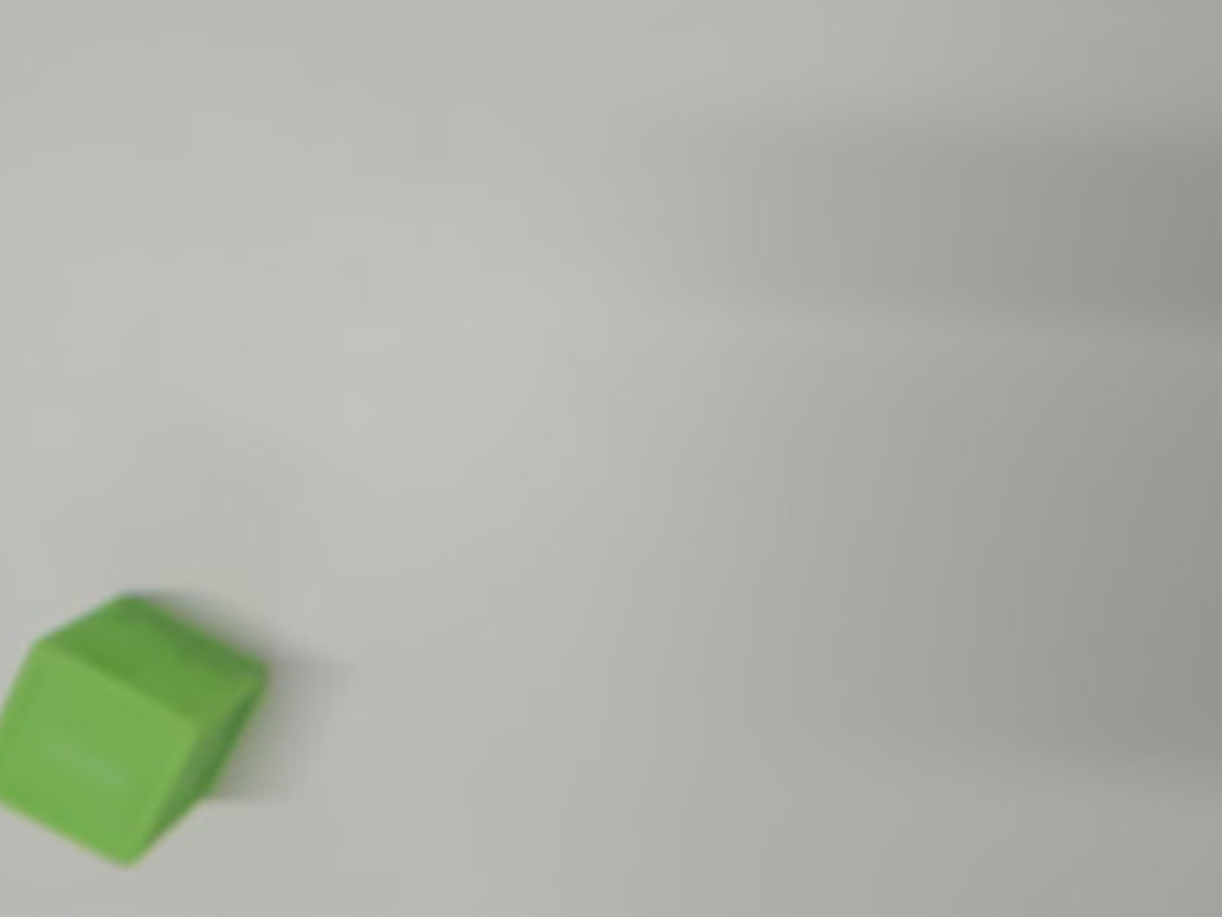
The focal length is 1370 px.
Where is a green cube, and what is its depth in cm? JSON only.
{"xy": [118, 725], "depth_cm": 41.3}
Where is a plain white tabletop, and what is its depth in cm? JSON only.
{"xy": [798, 502], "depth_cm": 44.2}
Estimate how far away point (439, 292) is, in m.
0.43
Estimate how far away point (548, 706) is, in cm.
46.3
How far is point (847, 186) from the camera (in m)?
0.41
